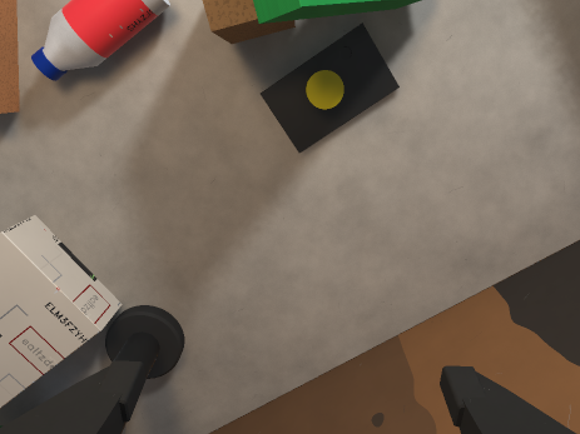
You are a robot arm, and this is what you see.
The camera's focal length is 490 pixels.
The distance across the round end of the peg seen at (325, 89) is 1.5 in.
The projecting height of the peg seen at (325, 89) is 1.0 in.
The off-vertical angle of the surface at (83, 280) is 0 degrees.
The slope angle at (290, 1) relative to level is 39 degrees.
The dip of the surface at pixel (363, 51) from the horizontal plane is 0 degrees.
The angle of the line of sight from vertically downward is 15 degrees.
